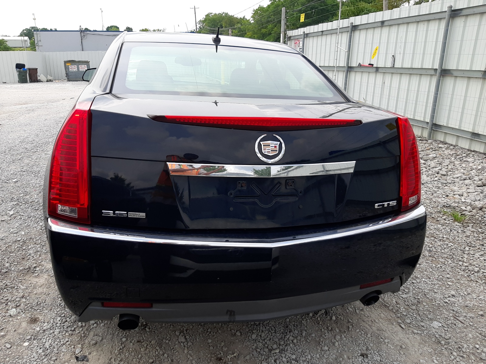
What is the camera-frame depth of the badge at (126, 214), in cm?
133.5
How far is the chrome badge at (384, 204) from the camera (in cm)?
158.7
